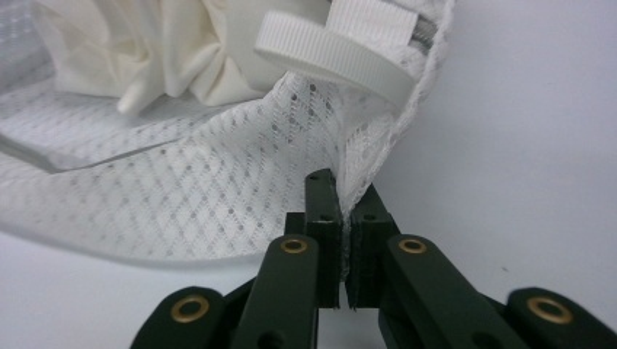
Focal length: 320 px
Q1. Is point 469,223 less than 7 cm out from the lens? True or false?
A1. false

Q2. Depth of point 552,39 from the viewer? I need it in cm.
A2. 16.8 cm

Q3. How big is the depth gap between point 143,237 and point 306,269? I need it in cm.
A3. 8.3 cm

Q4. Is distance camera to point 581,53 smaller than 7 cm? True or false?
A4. false

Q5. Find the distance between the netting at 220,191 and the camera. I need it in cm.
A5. 14.4 cm

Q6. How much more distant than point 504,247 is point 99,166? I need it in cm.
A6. 2.3 cm

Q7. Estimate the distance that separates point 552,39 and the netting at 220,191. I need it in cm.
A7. 19.0 cm

